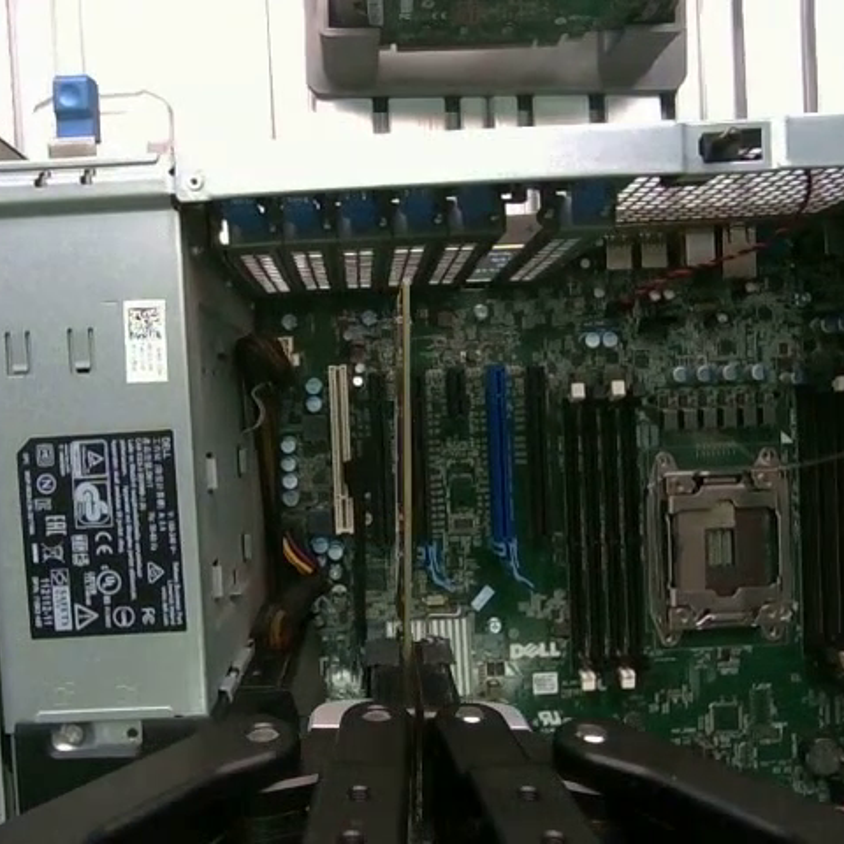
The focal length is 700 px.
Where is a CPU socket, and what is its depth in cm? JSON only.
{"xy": [721, 561], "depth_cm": 36.3}
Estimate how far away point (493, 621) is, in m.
0.364
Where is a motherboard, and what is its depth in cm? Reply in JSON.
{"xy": [646, 456], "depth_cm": 36.3}
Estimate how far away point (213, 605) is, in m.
0.239
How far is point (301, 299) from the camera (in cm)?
36.2
